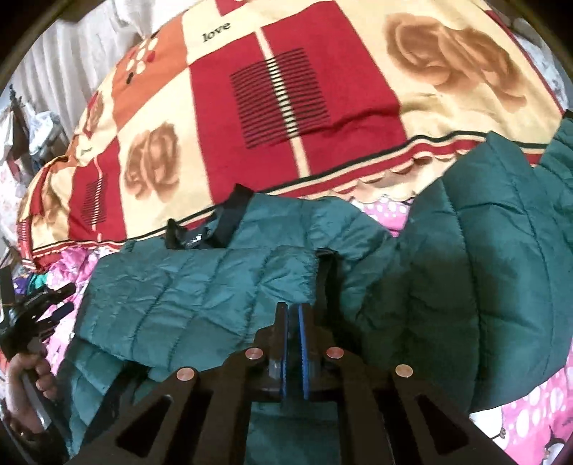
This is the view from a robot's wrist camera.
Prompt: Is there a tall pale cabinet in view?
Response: No

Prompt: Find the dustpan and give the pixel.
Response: No dustpan visible

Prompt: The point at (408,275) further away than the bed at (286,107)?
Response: No

